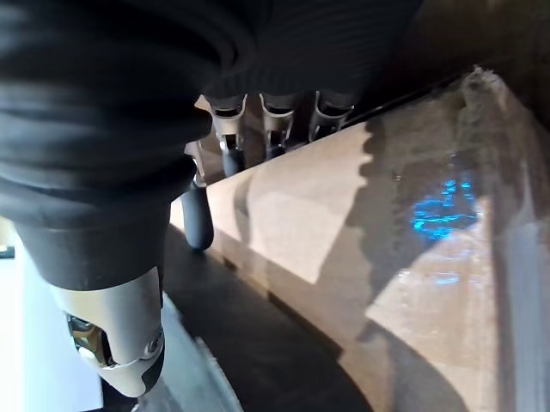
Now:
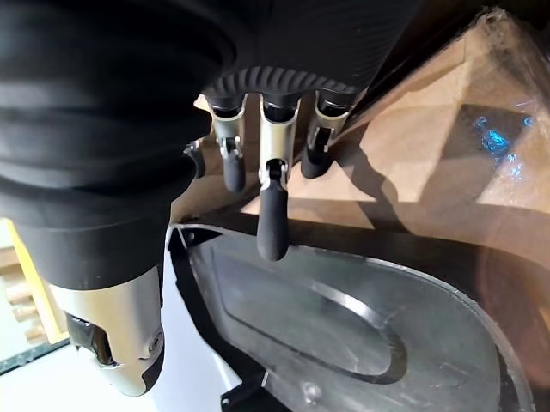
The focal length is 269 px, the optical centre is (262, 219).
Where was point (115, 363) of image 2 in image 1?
on the gripper
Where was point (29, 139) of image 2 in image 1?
on the gripper
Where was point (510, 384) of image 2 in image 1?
out of view
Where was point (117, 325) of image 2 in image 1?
on the gripper
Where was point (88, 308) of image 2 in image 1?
on the gripper
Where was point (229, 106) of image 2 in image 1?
on the gripper
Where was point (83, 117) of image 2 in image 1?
on the gripper
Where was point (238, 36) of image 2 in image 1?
on the gripper
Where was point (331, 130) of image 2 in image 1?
on the gripper
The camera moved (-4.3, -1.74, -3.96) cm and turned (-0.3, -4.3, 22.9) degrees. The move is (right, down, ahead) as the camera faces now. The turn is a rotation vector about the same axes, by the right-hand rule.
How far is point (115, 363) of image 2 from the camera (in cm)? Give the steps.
In image 1: it moves with the camera, so can't triangulate
Estimated depth: about 8.6 cm
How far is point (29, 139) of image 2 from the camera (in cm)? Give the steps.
In image 1: it moves with the camera, so can't triangulate
Estimated depth: about 4.3 cm
